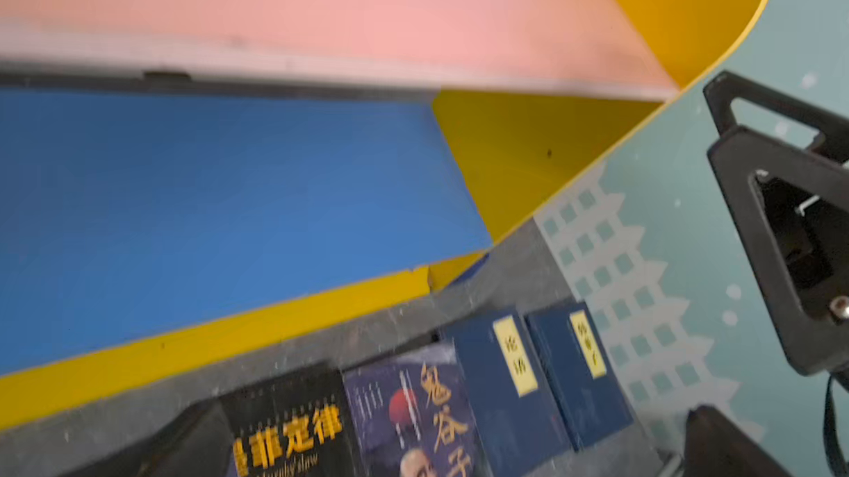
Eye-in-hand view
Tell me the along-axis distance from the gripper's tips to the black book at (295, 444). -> ~0.231 metres
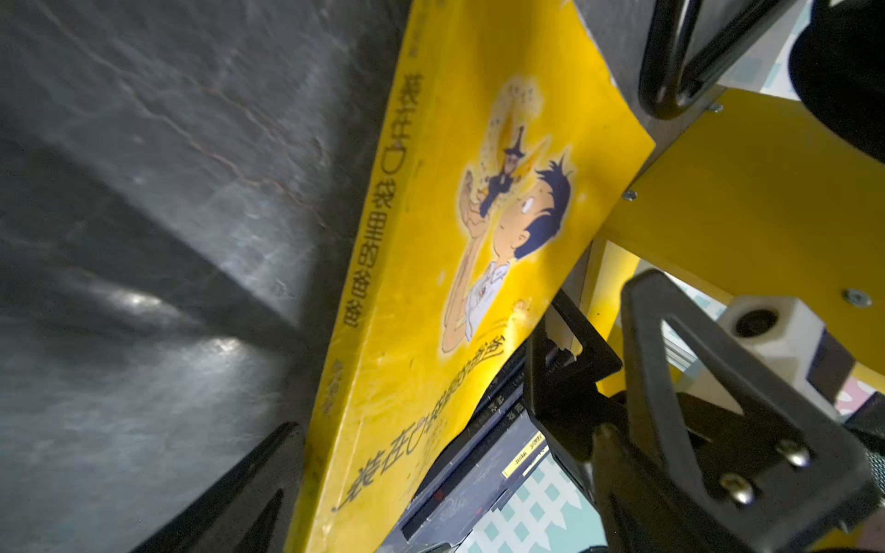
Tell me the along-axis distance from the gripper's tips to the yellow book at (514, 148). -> ~0.043 metres
